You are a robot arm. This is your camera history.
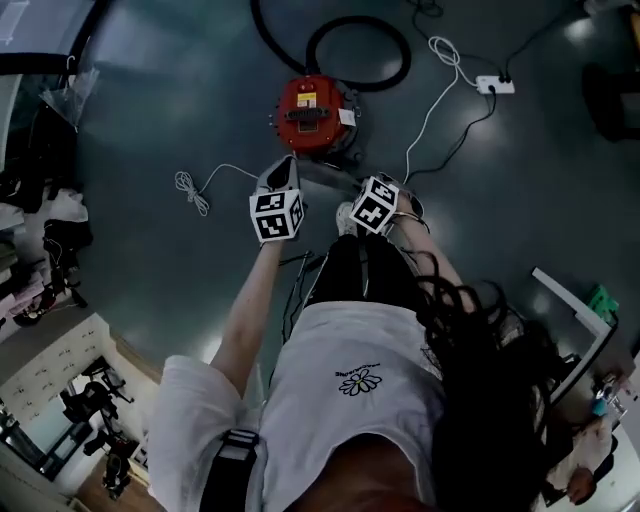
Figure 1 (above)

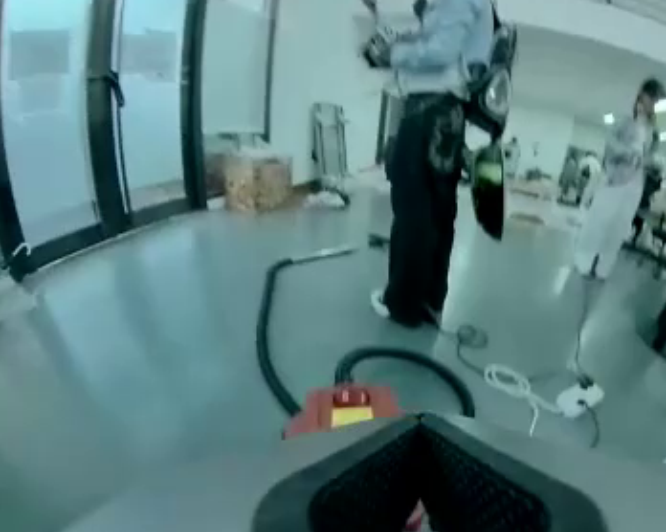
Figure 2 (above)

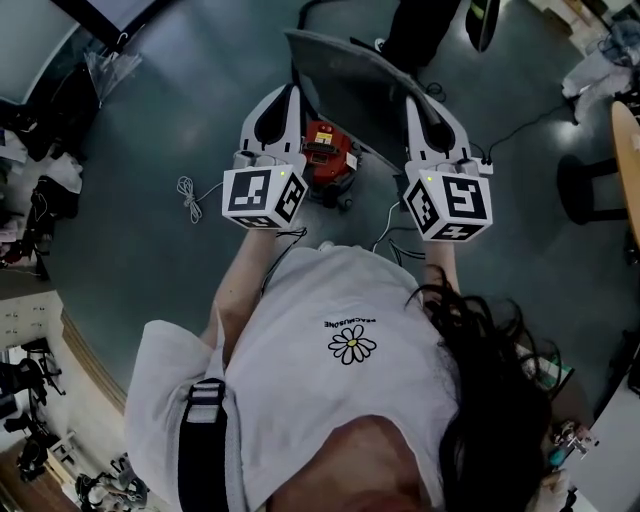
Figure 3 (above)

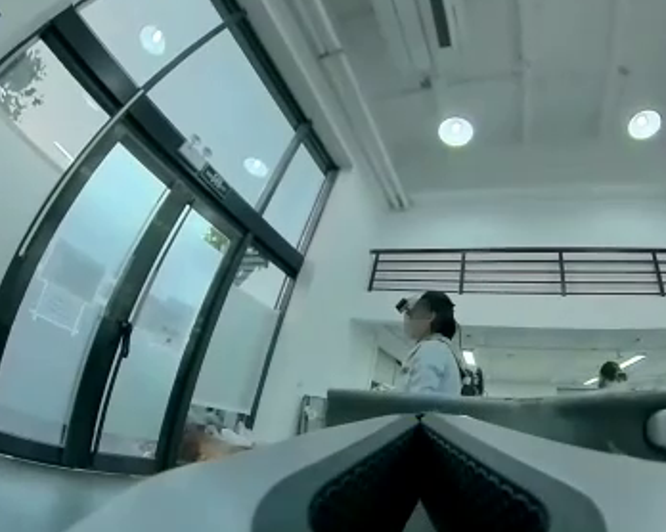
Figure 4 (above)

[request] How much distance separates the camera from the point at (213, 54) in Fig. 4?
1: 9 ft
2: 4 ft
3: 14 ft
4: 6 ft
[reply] 1: 9 ft
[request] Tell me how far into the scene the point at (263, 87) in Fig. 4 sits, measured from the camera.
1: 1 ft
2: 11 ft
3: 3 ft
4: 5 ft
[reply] 2: 11 ft
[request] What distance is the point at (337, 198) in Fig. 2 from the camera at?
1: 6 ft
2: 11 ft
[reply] 2: 11 ft
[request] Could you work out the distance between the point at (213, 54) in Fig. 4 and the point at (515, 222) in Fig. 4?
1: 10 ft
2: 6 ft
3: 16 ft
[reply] 3: 16 ft
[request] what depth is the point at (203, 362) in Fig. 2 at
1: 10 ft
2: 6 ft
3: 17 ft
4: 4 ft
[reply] 4: 4 ft
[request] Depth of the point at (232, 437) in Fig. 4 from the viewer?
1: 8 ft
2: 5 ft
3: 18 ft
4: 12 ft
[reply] 1: 8 ft
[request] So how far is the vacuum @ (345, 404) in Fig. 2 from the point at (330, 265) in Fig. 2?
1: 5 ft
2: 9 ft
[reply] 1: 5 ft
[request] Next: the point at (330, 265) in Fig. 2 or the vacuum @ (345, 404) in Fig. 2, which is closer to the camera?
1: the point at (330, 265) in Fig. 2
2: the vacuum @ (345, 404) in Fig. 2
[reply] 2: the vacuum @ (345, 404) in Fig. 2
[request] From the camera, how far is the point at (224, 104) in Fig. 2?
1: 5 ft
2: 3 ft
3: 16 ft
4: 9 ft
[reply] 4: 9 ft
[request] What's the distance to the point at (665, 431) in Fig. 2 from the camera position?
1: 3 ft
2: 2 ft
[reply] 2: 2 ft
